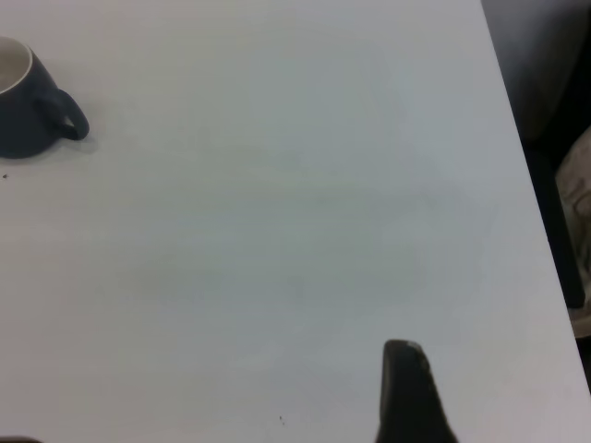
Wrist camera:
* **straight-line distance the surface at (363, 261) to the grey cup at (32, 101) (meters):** 0.331
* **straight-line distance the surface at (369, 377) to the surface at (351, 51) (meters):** 0.370
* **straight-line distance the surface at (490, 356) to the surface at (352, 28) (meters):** 0.400
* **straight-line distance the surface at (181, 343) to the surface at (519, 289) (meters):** 0.303
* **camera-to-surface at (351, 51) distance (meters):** 0.644
